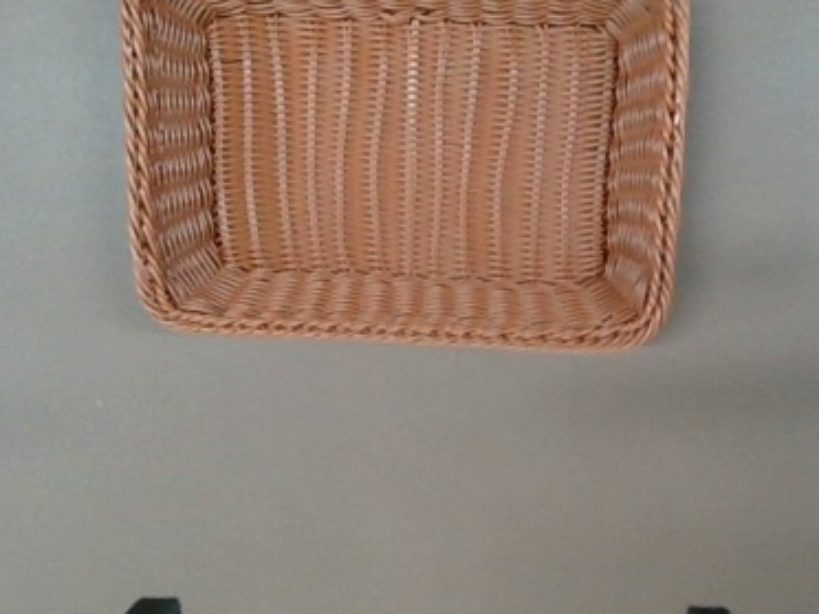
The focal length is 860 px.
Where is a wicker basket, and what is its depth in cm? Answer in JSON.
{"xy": [401, 139], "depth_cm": 58.7}
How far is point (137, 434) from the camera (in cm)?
63.3
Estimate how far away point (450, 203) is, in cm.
59.5
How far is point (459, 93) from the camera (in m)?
0.581
